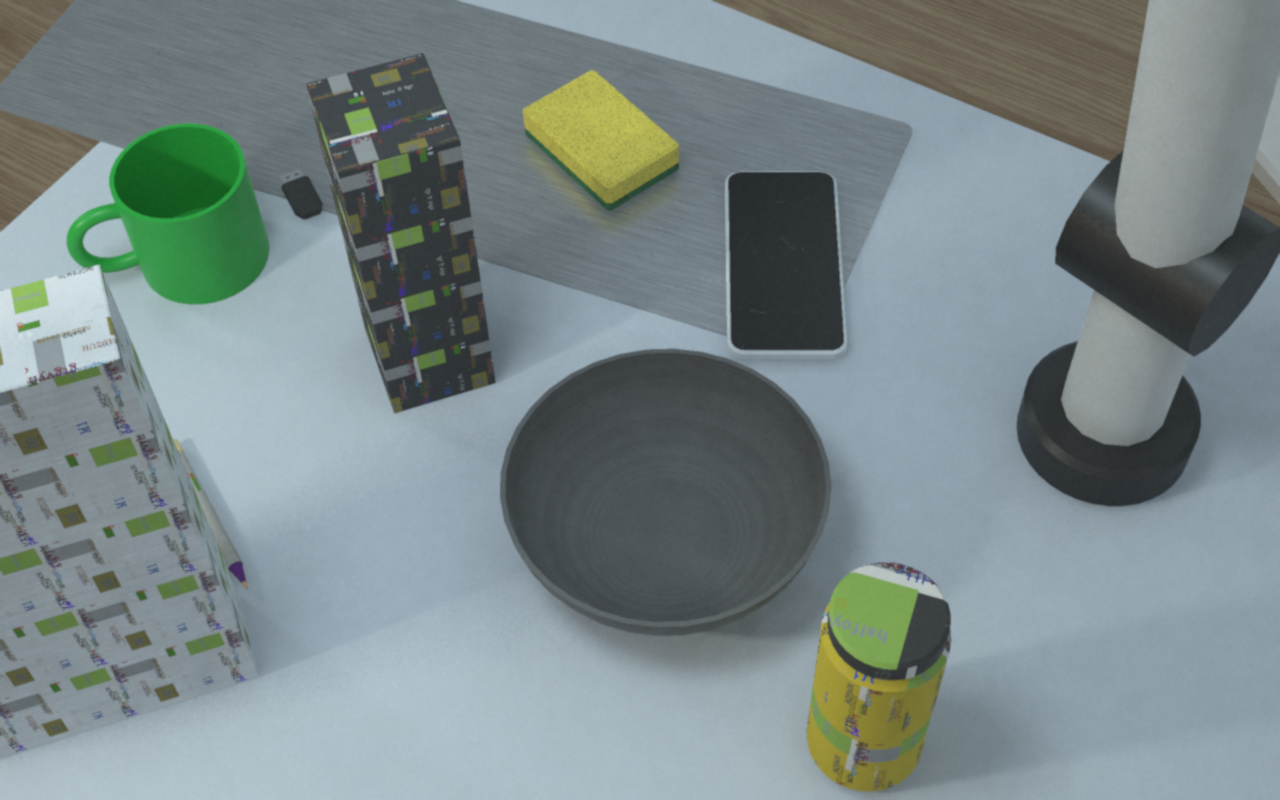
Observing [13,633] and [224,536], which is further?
[224,536]

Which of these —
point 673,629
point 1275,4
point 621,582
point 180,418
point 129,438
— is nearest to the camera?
point 1275,4

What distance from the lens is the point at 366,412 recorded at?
104.1 centimetres

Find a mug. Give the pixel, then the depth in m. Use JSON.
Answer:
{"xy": [176, 188], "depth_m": 1.115}

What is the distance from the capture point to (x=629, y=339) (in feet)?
3.511

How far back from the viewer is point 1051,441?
3.208 feet

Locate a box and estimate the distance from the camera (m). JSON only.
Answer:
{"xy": [406, 228], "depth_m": 0.917}

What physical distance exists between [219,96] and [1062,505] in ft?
2.095

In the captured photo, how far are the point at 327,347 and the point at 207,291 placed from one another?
8.7cm

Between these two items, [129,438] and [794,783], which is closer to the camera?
[129,438]

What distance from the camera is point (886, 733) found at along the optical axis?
83.0 cm

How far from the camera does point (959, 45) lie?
8.202 feet

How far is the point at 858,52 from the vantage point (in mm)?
2495

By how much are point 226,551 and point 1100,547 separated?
0.497m

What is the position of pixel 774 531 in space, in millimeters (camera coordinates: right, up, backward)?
(76, -74, -970)

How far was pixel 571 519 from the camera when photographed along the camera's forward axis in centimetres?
98.3

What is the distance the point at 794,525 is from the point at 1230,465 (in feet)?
0.873

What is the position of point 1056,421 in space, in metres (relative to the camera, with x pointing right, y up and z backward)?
(0.239, -0.012, -0.985)

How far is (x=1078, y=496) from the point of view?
988 mm
